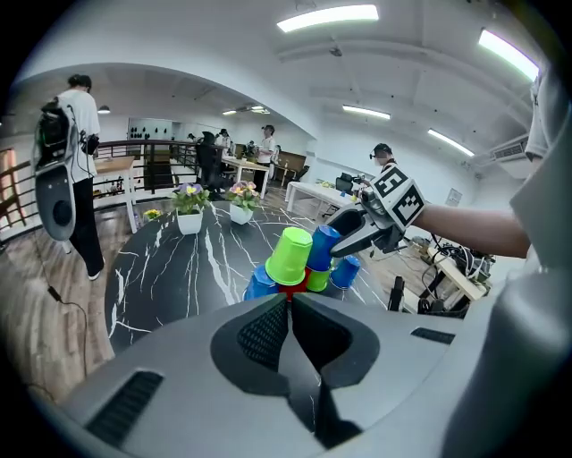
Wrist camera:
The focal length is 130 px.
Prompt: At what distance from the camera does the point at (294, 208) appear?
Response: About 313cm.

Prompt: So how far is the low blue cup @ (259, 284) from the upturned green cup @ (291, 254)?
Response: About 7cm.

Prompt: Can you estimate how far the point at (294, 208) is from the point at (219, 308)?
Response: About 299cm.

Prompt: Give me the depth of the low blue cup @ (259, 284).
Response: About 21cm.

Prompt: The point at (392, 271) is how far from the point at (349, 152)?
Response: About 371cm.

